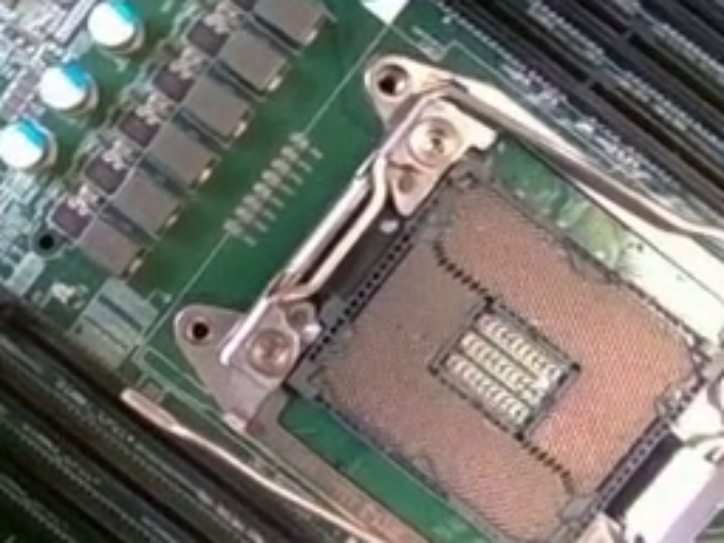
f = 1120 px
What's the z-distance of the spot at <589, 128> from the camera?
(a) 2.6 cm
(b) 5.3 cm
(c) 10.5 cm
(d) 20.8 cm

(d)

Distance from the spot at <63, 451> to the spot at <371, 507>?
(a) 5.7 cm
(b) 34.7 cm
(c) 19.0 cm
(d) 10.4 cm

(a)

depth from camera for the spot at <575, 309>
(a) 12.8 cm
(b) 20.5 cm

(b)

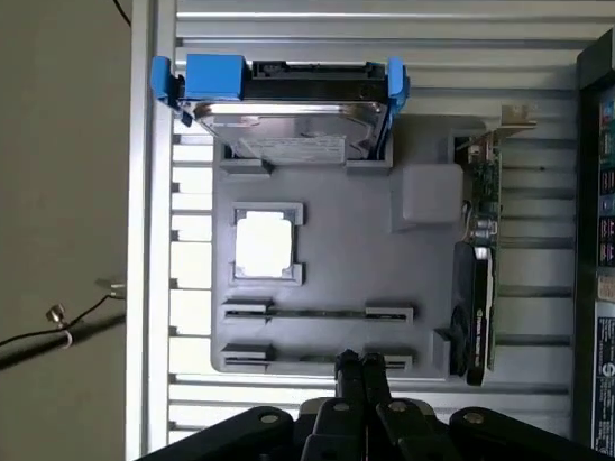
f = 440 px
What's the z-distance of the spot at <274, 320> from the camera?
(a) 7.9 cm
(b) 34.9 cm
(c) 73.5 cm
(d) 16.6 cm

(b)

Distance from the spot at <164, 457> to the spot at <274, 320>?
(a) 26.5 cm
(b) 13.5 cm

(a)

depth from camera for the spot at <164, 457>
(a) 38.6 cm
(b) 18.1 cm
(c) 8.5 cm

(c)

